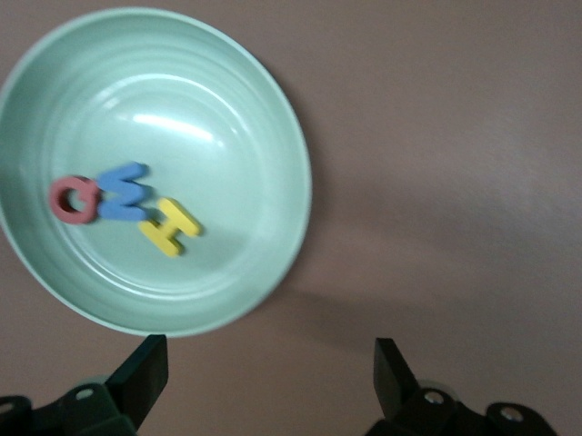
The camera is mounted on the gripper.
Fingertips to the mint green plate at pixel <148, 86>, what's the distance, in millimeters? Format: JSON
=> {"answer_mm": 181}
